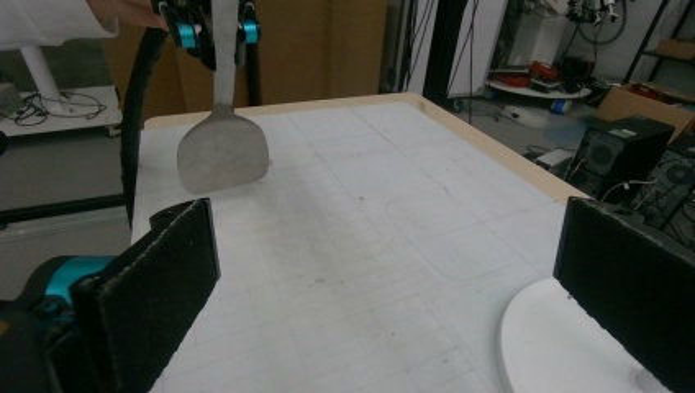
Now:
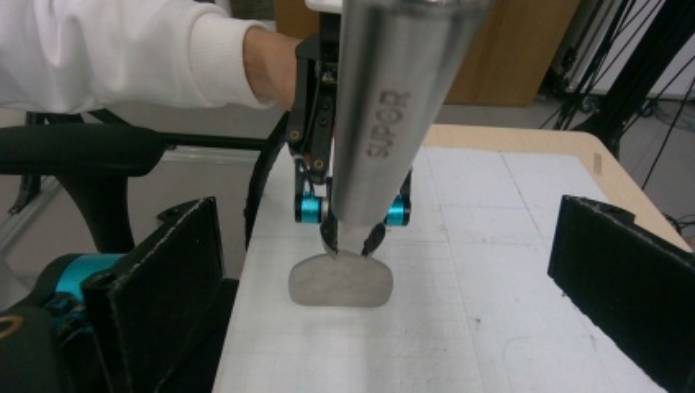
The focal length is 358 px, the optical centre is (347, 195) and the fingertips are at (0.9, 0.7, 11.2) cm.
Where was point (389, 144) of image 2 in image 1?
out of view
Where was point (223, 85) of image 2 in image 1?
[61, 9]
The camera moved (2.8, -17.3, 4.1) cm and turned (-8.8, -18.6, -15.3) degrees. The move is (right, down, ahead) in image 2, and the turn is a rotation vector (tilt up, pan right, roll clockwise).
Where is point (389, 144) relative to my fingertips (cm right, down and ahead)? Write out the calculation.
Same point in image 1: out of view, so can't triangulate
Depth ≈ 10.5 cm
Right of the camera = (x - centre x) * depth / focal length = (389 - 347) * 10.5 / 358 = 1.2 cm
Down from the camera = (y - centre y) * depth / focal length = (144 - 195) * 10.5 / 358 = -1.5 cm
From the fingertips = (right, down, depth) - fingertips = (1.2, -1.5, 10.5) - (0.9, 0.7, 11.2) = (0.3, -2.2, -0.7) cm
Is that point where the fingertips would close? no
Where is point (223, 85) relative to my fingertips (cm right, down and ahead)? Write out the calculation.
Same point in image 1: (61, 9)
Lens distortion: small
With the camera's turn undone = (61, 9) rotated by (8.8, 18.6, 15.3) degrees = (255, -81)
Shift in y = -81 - 85 = -166 px
Pixels from centre = -81 - 195 = -276 px
Depth = (focal length * move down - pixels from centre * move ahead) / shift = (358 * (-17.3) - (-276) * 4.1) / (-166) = (-6193.4 - (-1131.6)) / (-166) = -5061.8 / (-166) = 30.5 cm
Right of the camera = (x - centre x) * depth / focal length = (223 - 347) * 30.5 / 358 = -10.6 cm
Down from the camera = (y - centre y) * depth / focal length = (85 - 195) * 30.5 / 358 = -9.4 cm
From the fingertips = (right, down, depth) - fingertips = (-10.6, -9.4, 30.5) - (0.9, 0.7, 11.2) = (-11.5, -10.1, 19.3) cm
Is that point where the fingertips would close? no
